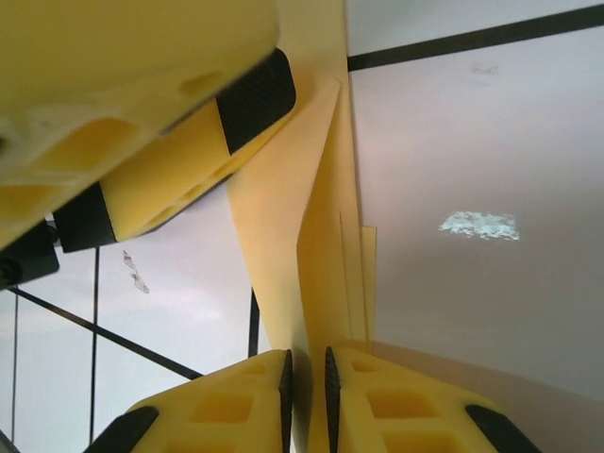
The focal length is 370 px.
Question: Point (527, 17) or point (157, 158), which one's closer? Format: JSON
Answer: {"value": "point (527, 17)"}

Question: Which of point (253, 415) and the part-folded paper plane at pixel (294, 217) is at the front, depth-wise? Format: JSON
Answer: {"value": "point (253, 415)"}

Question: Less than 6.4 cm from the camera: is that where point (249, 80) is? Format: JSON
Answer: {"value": false}

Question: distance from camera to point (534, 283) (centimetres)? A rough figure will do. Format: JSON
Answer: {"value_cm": 7}

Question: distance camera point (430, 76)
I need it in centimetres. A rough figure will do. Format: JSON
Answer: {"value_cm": 8}

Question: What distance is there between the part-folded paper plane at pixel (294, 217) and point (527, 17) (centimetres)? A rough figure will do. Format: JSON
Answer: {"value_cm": 7}

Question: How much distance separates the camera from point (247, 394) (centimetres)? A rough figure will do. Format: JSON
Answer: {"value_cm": 7}

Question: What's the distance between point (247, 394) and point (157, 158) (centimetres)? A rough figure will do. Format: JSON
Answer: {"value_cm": 6}

